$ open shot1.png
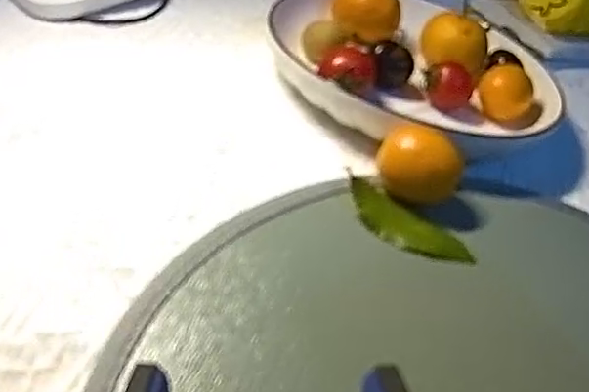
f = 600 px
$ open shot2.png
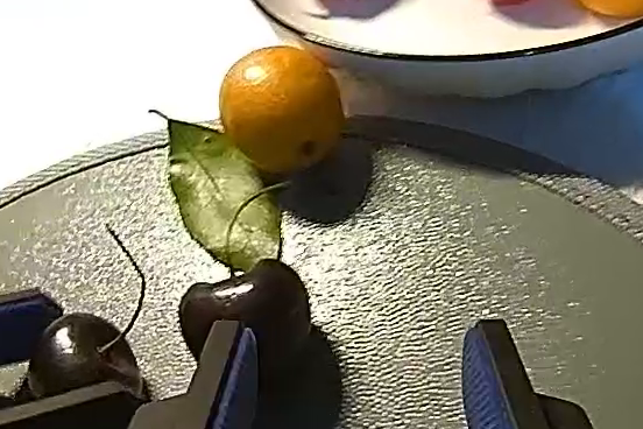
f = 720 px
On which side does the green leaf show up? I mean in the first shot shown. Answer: right
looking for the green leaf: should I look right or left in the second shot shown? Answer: left
